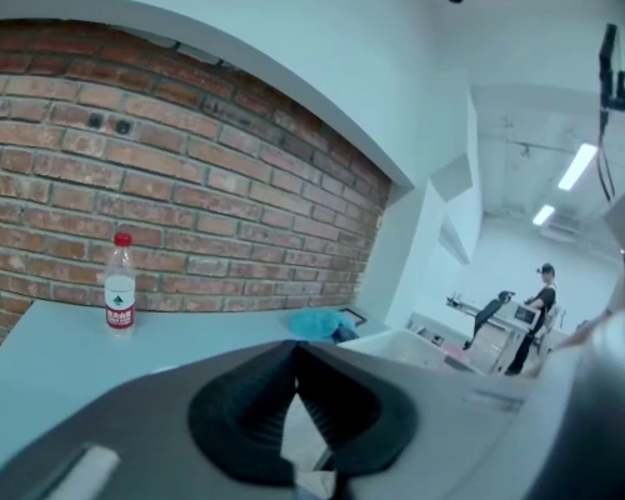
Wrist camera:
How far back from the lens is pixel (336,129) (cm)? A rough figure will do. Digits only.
55
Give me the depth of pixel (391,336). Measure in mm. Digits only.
271
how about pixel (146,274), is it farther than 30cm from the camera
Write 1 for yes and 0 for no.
1
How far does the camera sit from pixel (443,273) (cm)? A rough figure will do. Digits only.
238
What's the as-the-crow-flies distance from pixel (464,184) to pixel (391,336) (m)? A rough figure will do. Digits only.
1.10
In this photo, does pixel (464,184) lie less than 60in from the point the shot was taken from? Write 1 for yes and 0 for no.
1
